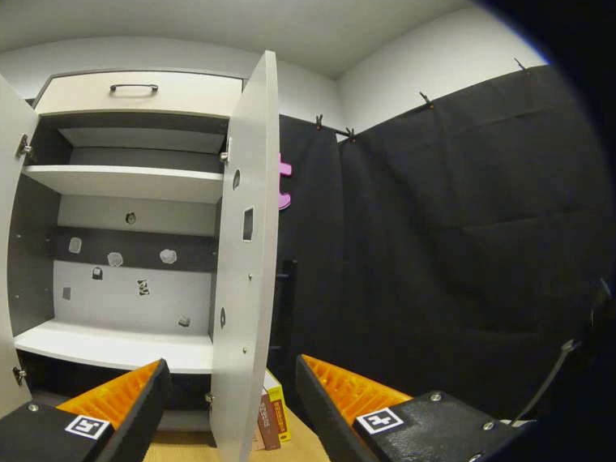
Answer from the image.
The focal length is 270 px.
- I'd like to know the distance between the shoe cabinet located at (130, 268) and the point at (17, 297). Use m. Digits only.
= 0.371
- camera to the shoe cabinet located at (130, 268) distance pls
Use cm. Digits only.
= 61.7
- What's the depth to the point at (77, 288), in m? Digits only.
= 0.511
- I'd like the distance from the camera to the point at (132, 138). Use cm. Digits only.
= 55.7
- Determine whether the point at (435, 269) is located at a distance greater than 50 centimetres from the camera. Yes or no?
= yes
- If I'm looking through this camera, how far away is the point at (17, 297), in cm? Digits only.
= 27.0
